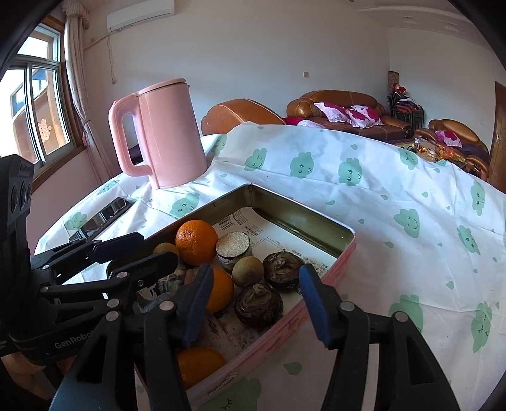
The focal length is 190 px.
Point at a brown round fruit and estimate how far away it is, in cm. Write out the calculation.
Pixel: (247, 271)
Edge pixels: (231, 276), (263, 266)
Span in pixels = sqrt((263 - 231)**2 + (276 - 266)**2) = 34 px
True span ~ 2.9 cm
Depth = focal length * true span / span in pixels = 190 * 2.9 / 34 = 16.2 cm
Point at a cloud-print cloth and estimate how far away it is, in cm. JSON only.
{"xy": [395, 196], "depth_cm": 25.8}
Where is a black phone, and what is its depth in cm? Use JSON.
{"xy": [104, 215], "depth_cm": 30.7}
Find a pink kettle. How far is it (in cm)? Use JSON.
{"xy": [170, 133], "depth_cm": 31.7}
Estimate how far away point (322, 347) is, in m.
0.120
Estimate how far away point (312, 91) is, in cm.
228.4
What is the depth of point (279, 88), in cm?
217.9
